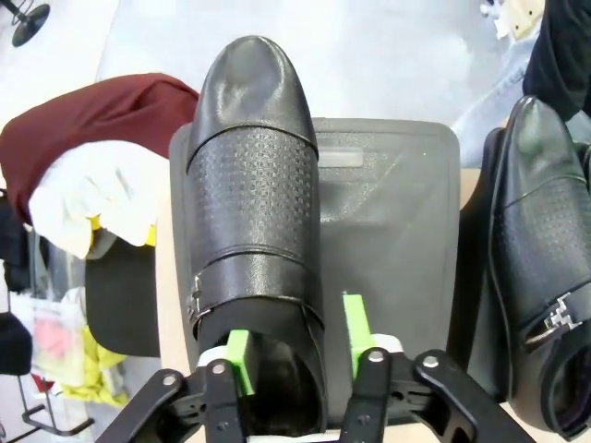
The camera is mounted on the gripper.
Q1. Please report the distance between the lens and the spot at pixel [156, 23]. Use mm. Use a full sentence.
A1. The range from the camera to the spot at pixel [156, 23] is 1365 mm.

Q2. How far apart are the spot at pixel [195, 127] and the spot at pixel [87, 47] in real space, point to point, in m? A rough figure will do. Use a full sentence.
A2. distance from the spot at pixel [195, 127] to the spot at pixel [87, 47] is roughly 1.87 m

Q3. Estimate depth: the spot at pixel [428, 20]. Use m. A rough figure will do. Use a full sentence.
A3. The z-distance from the camera to the spot at pixel [428, 20] is 1.26 m.

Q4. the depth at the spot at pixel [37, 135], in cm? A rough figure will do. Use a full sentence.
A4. From the lens, the spot at pixel [37, 135] is about 53 cm away.

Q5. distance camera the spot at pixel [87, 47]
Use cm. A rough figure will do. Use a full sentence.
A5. The spot at pixel [87, 47] sits 140 cm from the camera.

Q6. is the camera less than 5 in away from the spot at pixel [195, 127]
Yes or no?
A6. no

